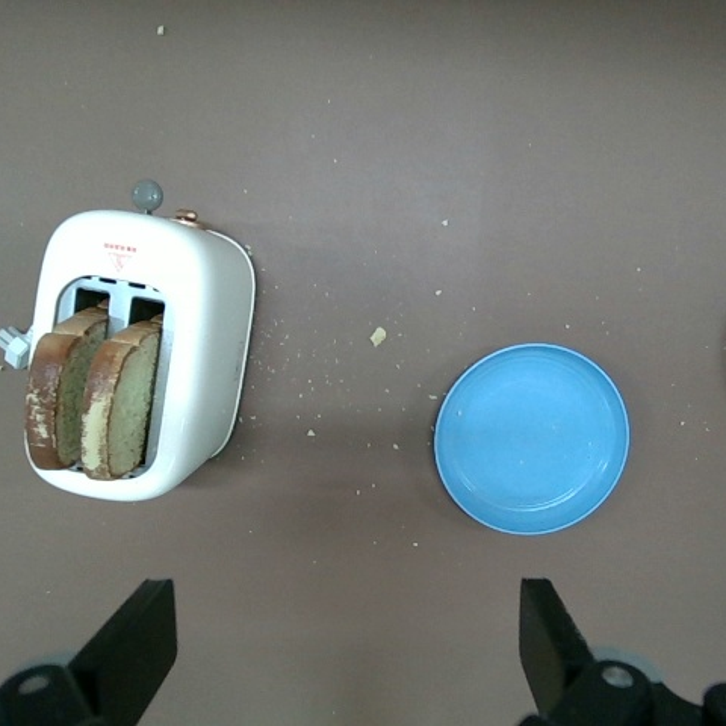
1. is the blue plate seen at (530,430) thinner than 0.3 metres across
Yes
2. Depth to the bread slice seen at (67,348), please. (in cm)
38.7
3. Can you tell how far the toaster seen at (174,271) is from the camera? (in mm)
431
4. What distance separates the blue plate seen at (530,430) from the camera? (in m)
0.609
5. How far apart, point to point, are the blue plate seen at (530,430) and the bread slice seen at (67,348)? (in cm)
43.1
